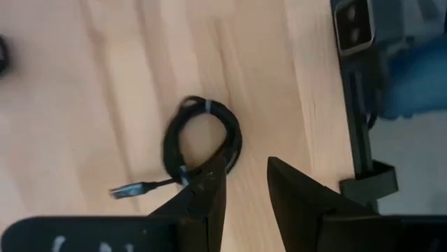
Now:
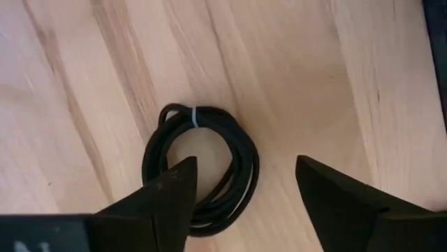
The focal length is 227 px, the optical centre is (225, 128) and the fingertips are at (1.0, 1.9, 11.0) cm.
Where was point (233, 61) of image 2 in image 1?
[230, 70]
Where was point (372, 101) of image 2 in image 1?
[311, 106]
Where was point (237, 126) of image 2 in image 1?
[232, 115]
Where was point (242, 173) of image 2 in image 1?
[231, 149]
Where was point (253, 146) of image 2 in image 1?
[239, 130]
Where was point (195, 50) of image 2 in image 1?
[206, 60]
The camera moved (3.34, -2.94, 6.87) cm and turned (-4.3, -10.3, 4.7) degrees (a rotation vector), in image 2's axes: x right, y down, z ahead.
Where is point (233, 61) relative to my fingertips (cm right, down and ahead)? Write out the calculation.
Match in image 1: (230, 70)
Lens distortion: small
With the camera's turn undone = (230, 70) rotated by (4.3, 10.3, -4.7) degrees = (266, 48)
Parallax in x = 266 - 233 = 33 px
Pixels from centre = 266 - 225 = 41 px
Depth = (focal length * move right - pixels from centre * move ahead) / parallax = (227 * 3.34 - 41 * 6.87) / 33 = (758.18 - 281.67) / 33 = 476.51 / 33 = 14.4 cm
Right of the camera = (x - centre x) * depth / focal length = (233 - 225) * 14.4 / 227 = 0.5 cm
Down from the camera = (y - centre y) * depth / focal length = (61 - 128) * 14.4 / 227 = -4.3 cm
Offset = (right, down, depth) - fingertips = (0.5, -4.3, 14.4) - (1.0, 1.9, 11.0) = (-0.5, -6.2, 3.4) cm
Between the fingers? no
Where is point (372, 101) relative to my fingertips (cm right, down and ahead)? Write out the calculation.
Match in image 1: (311, 106)
Lens distortion: small
With the camera's turn undone = (311, 106) rotated by (4.3, 10.3, -4.7) degrees = (360, 76)
Parallax in y = 76 - 101 = -25 px
Pixels from centre = 76 - 128 = -52 px
Depth = (focal length * move down - pixels from centre * move ahead) / parallax = (227 * (-2.94) - (-52) * 6.87) / (-25) = (-667.38 - (-357.24)) / (-25) = -310.14 / (-25) = 12.4 cm
Right of the camera = (x - centre x) * depth / focal length = (372 - 225) * 12.4 / 227 = 8.0 cm
Down from the camera = (y - centre y) * depth / focal length = (101 - 128) * 12.4 / 227 = -1.5 cm
Offset = (right, down, depth) - fingertips = (8.0, -1.5, 12.4) - (1.0, 1.9, 11.0) = (7.0, -3.4, 1.4) cm
Between the fingers? no
